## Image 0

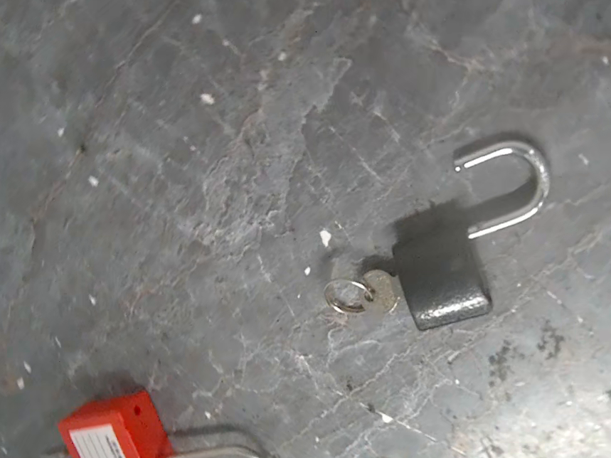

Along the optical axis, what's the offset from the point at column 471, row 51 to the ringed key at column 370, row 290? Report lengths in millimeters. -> 27 mm
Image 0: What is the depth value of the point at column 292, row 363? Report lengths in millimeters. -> 213 mm
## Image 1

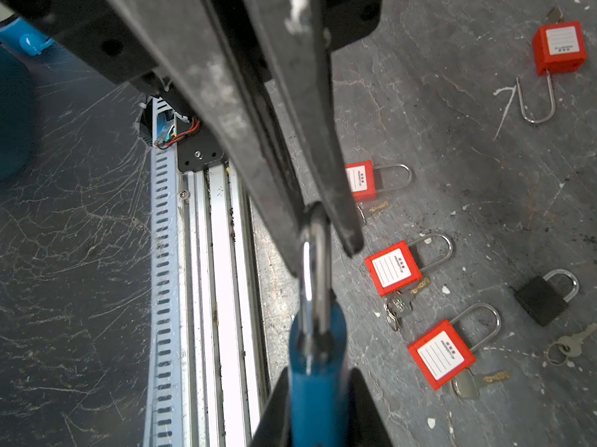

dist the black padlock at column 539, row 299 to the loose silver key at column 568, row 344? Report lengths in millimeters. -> 41 mm
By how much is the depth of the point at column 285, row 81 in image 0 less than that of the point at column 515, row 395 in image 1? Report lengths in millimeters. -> 59 mm
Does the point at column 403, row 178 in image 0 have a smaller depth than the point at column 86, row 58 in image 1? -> Nope
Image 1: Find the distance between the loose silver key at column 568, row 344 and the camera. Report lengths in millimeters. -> 238 mm
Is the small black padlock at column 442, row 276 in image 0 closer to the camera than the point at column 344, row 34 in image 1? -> Nope
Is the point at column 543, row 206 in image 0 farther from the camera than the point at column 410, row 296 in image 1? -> Nope
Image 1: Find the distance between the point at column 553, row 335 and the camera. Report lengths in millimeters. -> 246 mm
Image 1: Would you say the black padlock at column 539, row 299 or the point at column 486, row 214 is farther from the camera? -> The point at column 486, row 214
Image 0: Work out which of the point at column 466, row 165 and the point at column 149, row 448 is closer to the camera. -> The point at column 466, row 165
